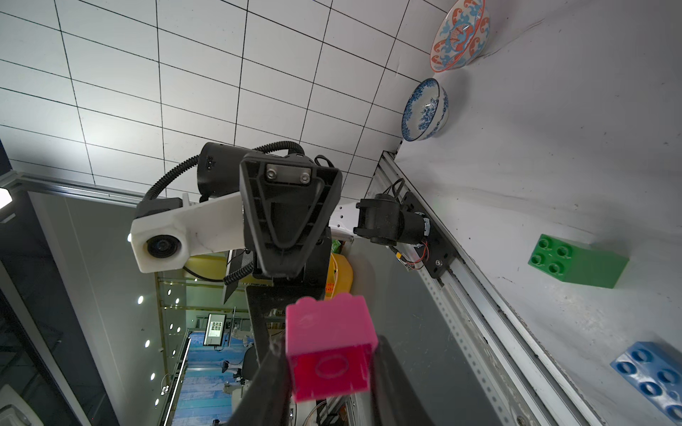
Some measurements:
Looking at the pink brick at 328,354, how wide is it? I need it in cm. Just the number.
3
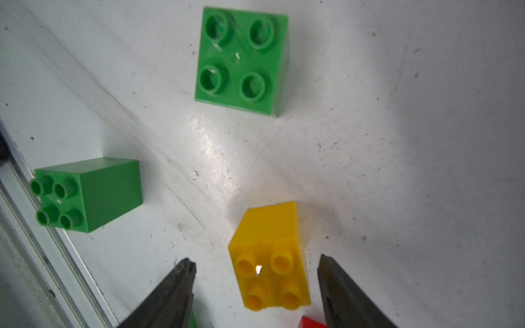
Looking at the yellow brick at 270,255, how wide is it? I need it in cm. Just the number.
3
